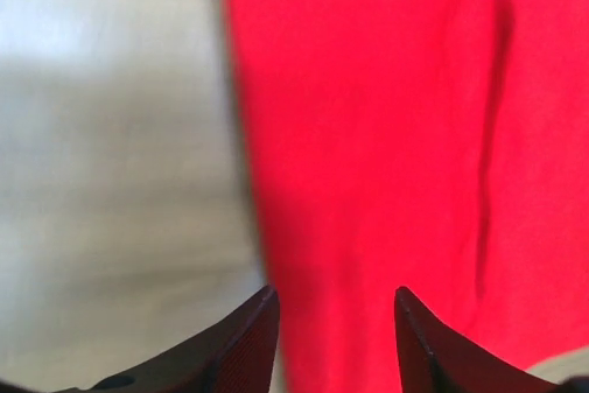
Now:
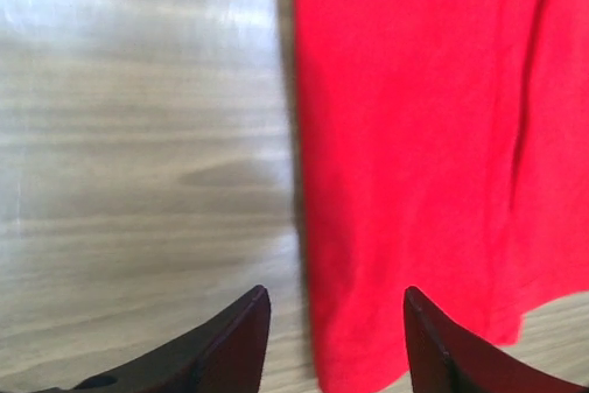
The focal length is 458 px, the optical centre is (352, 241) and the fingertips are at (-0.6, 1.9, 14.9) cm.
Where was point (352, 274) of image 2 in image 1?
[325, 374]
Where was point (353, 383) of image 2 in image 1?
out of view
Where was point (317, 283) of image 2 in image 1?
[294, 383]
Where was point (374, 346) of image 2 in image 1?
out of view
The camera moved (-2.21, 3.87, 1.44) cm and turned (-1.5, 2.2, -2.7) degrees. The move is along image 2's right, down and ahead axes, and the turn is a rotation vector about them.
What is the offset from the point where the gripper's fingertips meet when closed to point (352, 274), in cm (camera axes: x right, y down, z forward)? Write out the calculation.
Same point in image 1: (325, 374)
Lens distortion: small
Without the rotation = (325, 374) rotated by (1.5, -2.2, 2.7) degrees = (302, 360)
Parallax in y = 360 − 274 = 86 px
Pixels from centre = 360 − 241 = 119 px
Depth = (focal length × move down − pixels from centre × move ahead) ÷ parallax = (458 × 3.87 − 119 × 1.44) ÷ 86 = (1772.46 − 171.36) ÷ 86 = 1601.1 ÷ 86 = 18.6 cm
Right of the camera = (x − centre x) × depth ÷ focal length = (352 − 352) × 18.6 ÷ 458 = 0.0 cm
Down from the camera = (y − centre y) × depth ÷ focal length = (274 − 241) × 18.6 ÷ 458 = 1.3 cm
From the fingertips = (right, down, depth) − fingertips = (0.0, 1.3, 18.6) − (-0.6, 1.9, 14.9) = (0.6, -0.6, 3.7) cm
If I closed now, would that point be between the fingertips? no
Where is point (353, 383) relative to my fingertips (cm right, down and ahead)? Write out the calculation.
Same point in image 1: out of view, so can't triangulate
Depth ≈ 20.4 cm
Right of the camera = (x − centre x) × depth ÷ focal length = (353 − 352) × 20.4 ÷ 458 = 0.0 cm
Down from the camera = (y − centre y) × depth ÷ focal length = (383 − 241) × 20.4 ÷ 458 = 6.3 cm
From the fingertips = (right, down, depth) − fingertips = (0.0, 6.3, 20.4) − (-0.6, 1.9, 14.9) = (0.6, 4.4, 5.5) cm
If I closed now, would that point be between the fingertips? no
